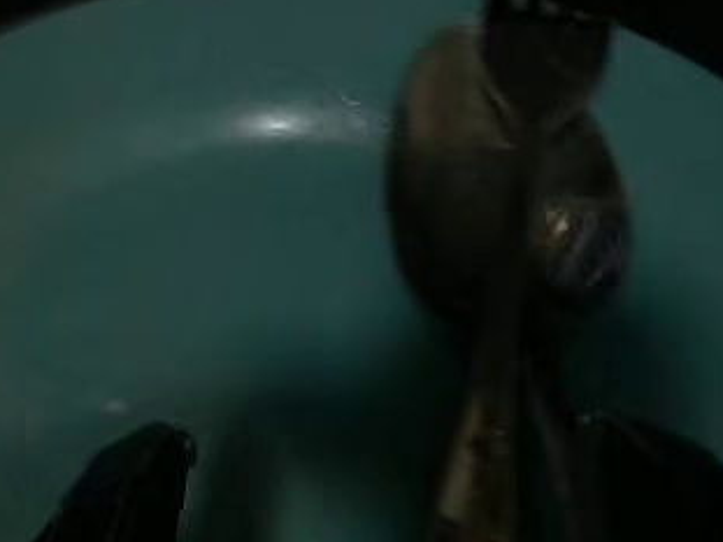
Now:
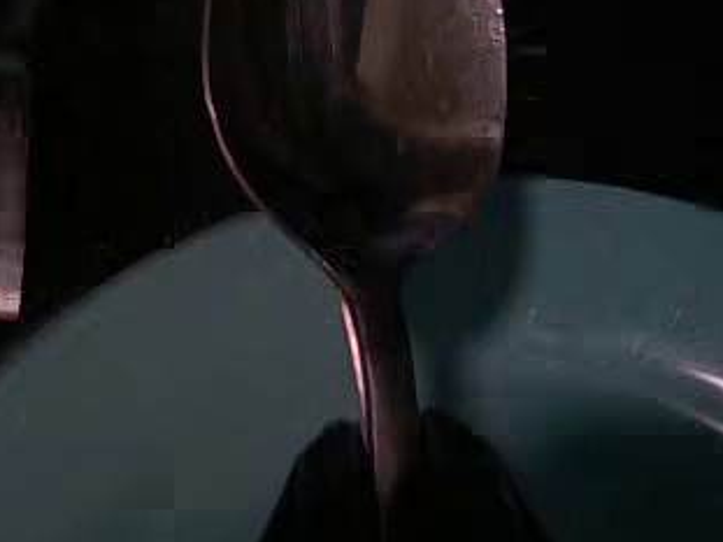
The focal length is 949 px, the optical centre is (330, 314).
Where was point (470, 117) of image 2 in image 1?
moved
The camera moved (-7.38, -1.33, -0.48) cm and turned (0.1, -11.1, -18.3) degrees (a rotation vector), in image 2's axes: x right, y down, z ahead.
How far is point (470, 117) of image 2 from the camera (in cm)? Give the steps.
Match in image 1: it moved, so can't triangulate
Estimated depth ≈ 11.4 cm
